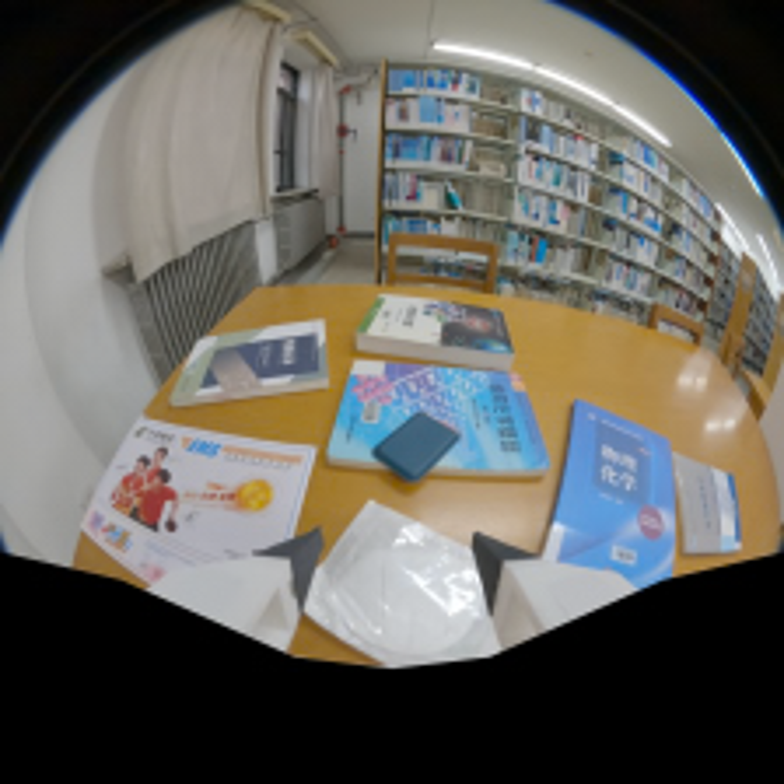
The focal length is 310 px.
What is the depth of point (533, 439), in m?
0.35
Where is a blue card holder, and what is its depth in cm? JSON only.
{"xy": [421, 442], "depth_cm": 33.9}
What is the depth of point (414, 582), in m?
0.23
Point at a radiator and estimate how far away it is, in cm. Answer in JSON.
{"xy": [299, 225], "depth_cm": 281.2}
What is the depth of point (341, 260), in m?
3.36
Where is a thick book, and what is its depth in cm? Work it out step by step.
Location: (414, 327)
Opposite edges: (367, 321), (509, 341)
Span in pixels = sqrt((509 - 367)^2 + (341 - 321)^2) = 143 px
Physical span ≈ 24.9 cm
Distance = focal length * physical span / span in pixels = 310 * 24.9 / 143 = 54.0 cm
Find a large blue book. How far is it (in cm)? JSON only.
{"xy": [617, 498], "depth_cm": 27.9}
